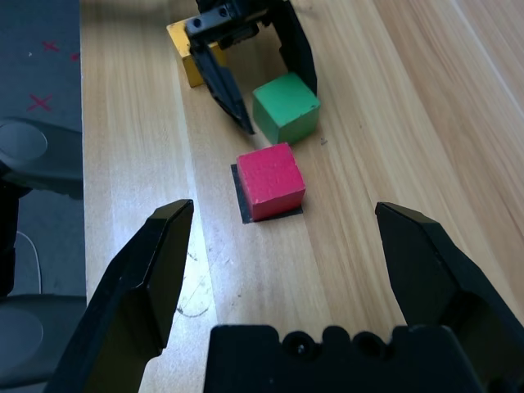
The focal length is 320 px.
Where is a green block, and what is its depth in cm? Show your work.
Position in the image: (286, 106)
Endpoints: (270, 82), (301, 138)
Size in pixels = √((301 − 270)² + (138 − 82)²) = 64 px
Real size ≈ 5.4 cm
Distance = focal length × real size / size in pixels = 320 × 5.4 / 64 = 27.0 cm
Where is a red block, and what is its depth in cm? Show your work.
Position in the image: (272, 180)
Endpoints: (261, 149), (281, 212)
Size in pixels = √((281 − 261)² + (212 − 149)²) = 66 px
Real size ≈ 5.2 cm
Distance = focal length × real size / size in pixels = 320 × 5.2 / 66 = 25.2 cm
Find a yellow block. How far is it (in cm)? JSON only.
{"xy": [175, 29], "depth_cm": 28.5}
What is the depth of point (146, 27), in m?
0.338
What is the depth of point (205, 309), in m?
0.236
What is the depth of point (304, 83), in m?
0.269
